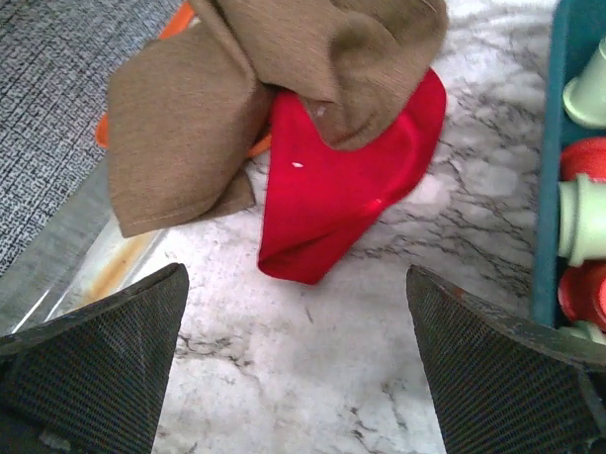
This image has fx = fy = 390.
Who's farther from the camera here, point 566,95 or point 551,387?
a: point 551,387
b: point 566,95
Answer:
b
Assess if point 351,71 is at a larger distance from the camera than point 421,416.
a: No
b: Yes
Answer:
b
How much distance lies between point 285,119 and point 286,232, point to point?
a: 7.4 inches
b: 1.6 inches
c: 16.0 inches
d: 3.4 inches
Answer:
d
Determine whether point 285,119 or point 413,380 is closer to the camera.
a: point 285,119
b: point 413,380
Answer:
b
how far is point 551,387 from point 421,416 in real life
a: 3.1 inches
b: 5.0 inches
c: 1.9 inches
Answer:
b
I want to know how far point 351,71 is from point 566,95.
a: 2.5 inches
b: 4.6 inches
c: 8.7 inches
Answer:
b
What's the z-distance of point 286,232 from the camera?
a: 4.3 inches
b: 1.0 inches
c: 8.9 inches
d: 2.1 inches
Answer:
c
